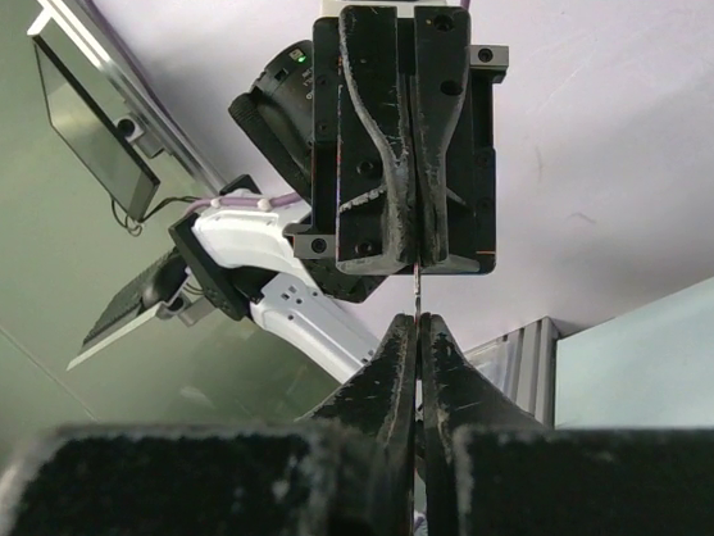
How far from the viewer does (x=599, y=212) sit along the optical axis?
68.8cm

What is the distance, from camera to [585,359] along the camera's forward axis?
2.150ft

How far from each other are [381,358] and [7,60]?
1.108 meters

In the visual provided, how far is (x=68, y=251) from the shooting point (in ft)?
3.900

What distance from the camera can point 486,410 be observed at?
8.0cm

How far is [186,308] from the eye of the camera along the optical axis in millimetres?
856

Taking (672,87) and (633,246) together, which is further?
(633,246)

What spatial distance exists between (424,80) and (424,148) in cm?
4.3

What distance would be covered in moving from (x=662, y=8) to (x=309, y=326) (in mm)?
504

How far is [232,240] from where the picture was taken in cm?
48.5

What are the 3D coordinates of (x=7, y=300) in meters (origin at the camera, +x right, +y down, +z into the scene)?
(-0.784, 0.073, 1.340)

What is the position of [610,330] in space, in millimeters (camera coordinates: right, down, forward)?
(322, 79, 666)

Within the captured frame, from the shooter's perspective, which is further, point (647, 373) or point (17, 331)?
point (17, 331)

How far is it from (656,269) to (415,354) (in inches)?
27.75

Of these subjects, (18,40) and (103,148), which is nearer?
(103,148)

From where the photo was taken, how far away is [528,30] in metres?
0.612

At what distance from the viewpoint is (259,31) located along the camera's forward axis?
0.723m
